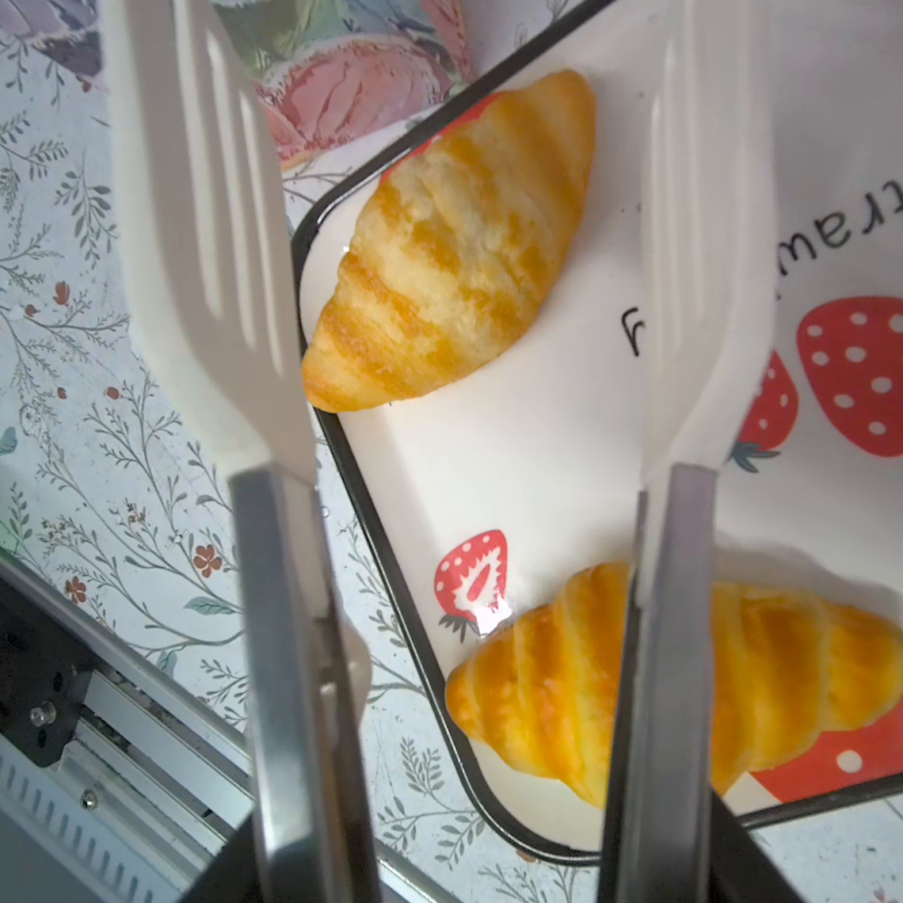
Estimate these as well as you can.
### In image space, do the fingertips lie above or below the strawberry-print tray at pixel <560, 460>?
below

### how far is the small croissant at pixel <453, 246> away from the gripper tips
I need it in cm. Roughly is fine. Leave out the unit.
14

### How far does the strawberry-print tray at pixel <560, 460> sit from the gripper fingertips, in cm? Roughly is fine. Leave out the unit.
13

